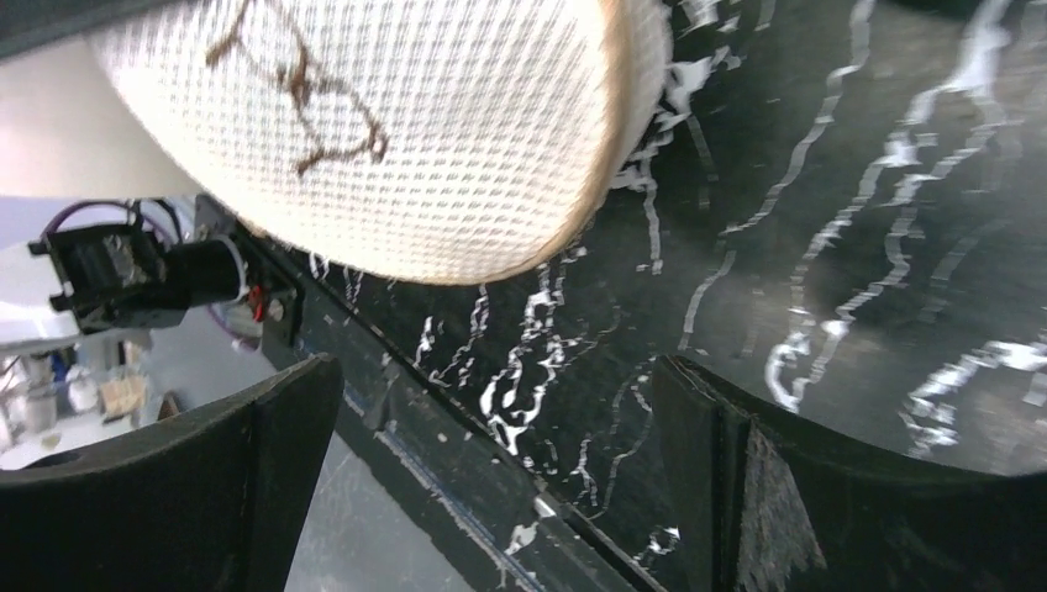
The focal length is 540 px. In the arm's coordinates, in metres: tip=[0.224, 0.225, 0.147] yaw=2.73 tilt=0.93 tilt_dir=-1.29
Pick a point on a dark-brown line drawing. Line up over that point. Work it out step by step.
Dark-brown line drawing: at (303, 80)
Going straight down, the gripper lands at: (688, 290)
Gap right in the image ≈ -0.048 m
Gap up in the image ≈ 0.076 m
Image right, in the arm's axes = (cos(yaw), sin(yaw)) = (cos(2.73), sin(2.73)) = (-0.916, 0.400)
Image up, in the arm's axes = (-sin(yaw), cos(yaw)) = (-0.400, -0.916)
Move = gap right · image right + gap up · image up = -0.048 · (-0.916, 0.400) + 0.076 · (-0.400, -0.916) = (0.014, -0.089) m
Goal = tip + move = (0.224, 0.225) + (0.014, -0.089) = (0.238, 0.136) m
Length of the move = √(0.014² + (-0.089)²) = 0.090 m
Already lined up (within 0.02 m)? 0.090 ≥ 0.02, so no
